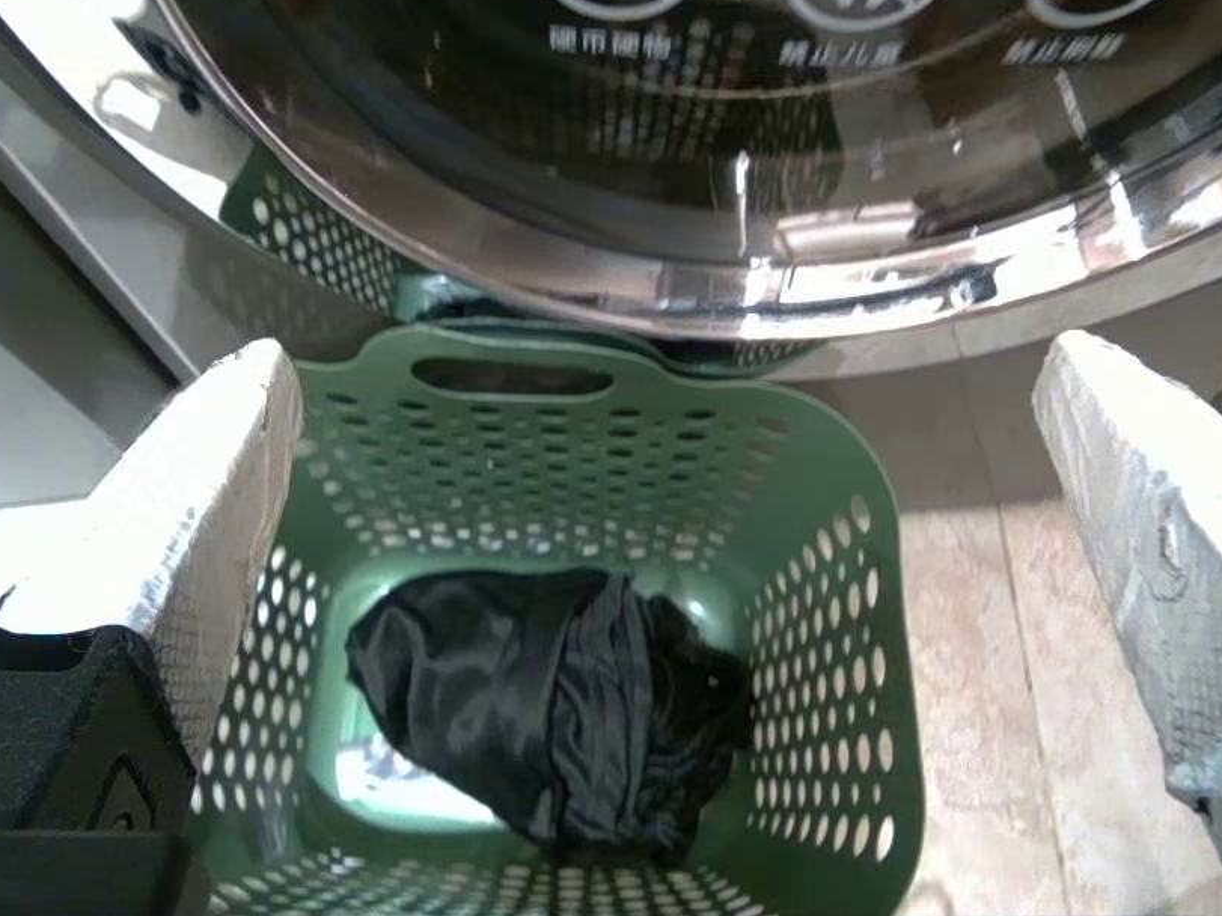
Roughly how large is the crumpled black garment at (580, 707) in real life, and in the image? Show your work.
Actual span ≈ 25.4 cm
Endpoints: (401, 585), (710, 796)
Span in pixels = √((710 − 401)² + (796 − 585)²) = 374 px
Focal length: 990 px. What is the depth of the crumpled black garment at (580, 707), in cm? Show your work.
Depth = focal length × actual span ÷ span in pixels = 990 × 25.4 ÷ 374 = 67.2 cm
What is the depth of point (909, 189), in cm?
38.2
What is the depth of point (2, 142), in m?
0.37
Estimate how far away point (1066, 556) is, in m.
0.76
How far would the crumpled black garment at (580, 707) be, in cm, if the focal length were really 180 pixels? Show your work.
Depth = focal length × actual span ÷ span in pixels = 180 × 25.4 ÷ 374 = 12.2 cm
